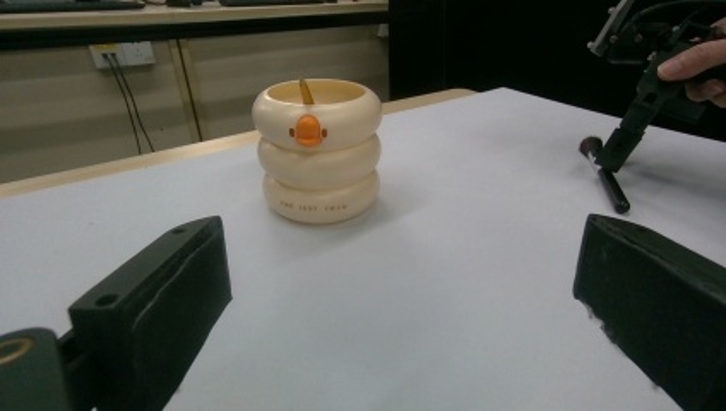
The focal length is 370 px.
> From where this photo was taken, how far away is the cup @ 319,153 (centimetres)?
roughly 27.2 cm
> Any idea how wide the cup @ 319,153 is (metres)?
roughly 0.096 m
